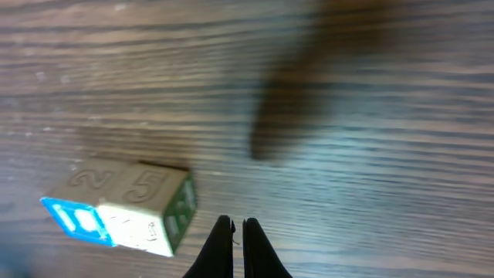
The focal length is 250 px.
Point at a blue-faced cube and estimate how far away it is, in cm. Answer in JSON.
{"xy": [71, 201], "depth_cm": 10.9}
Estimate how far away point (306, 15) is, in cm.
7.4
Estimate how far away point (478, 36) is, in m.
0.066
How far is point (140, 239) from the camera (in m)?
0.109
